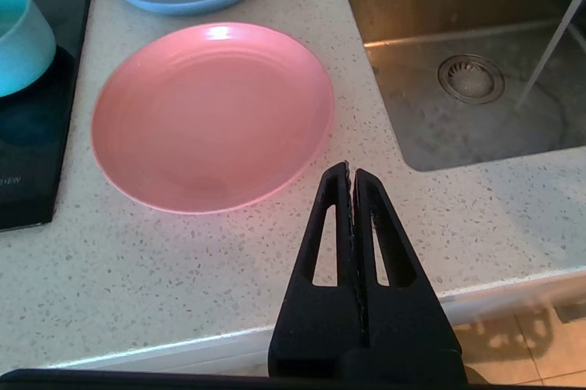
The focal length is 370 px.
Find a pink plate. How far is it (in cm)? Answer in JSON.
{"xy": [210, 116], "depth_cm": 34.5}
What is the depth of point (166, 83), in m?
0.359
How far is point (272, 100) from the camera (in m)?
0.343
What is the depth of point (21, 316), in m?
0.259
